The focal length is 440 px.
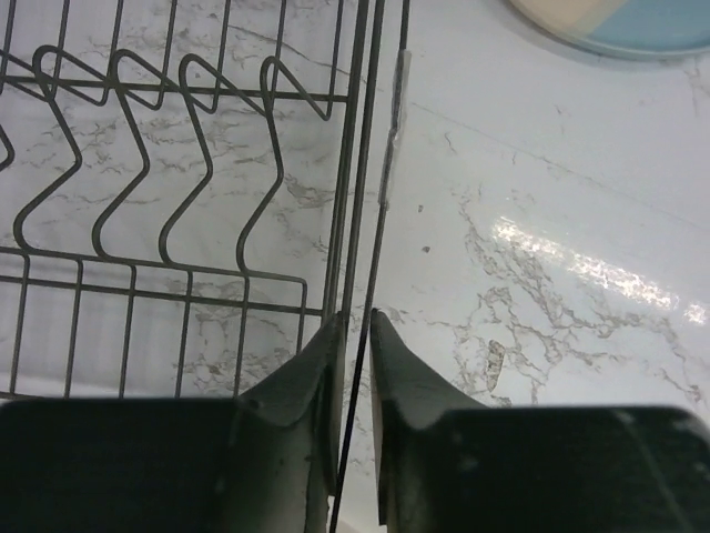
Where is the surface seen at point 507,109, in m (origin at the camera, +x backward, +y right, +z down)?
(-0.239, 0.081, -0.088)

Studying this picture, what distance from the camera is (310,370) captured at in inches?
3.65

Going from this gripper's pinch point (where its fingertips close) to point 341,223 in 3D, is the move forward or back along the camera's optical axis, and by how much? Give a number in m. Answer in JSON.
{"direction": "forward", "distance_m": 0.091}

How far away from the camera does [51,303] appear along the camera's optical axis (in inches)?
9.86

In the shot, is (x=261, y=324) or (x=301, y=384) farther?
(x=261, y=324)

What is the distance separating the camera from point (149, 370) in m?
0.244

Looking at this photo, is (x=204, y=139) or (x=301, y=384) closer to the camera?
(x=301, y=384)

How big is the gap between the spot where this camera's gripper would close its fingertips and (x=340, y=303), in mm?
92

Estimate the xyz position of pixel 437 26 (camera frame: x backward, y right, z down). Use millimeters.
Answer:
(-244, 43, -137)

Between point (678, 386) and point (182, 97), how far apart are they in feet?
1.040

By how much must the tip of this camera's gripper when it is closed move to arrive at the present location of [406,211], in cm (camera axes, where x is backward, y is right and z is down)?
(-9.1, 2.7, -5.0)

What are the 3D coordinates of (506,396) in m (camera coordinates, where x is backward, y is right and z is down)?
(-0.232, 0.078, 0.069)

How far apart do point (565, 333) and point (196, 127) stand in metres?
0.236

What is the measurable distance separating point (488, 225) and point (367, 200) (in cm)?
6.8

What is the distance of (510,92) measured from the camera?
0.240m

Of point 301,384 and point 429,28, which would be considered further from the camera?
point 429,28

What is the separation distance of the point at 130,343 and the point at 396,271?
0.514 feet

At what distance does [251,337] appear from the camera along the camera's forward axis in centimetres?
24.2

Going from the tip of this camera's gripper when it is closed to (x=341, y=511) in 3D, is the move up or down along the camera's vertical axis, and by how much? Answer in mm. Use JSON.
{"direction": "down", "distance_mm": 113}

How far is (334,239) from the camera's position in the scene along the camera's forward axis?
0.241 metres

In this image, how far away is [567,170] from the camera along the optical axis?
23.6 cm

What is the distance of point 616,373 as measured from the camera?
0.229 m

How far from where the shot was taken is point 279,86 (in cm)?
24.8

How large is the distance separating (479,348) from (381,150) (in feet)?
0.397

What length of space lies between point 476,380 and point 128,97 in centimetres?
25.7
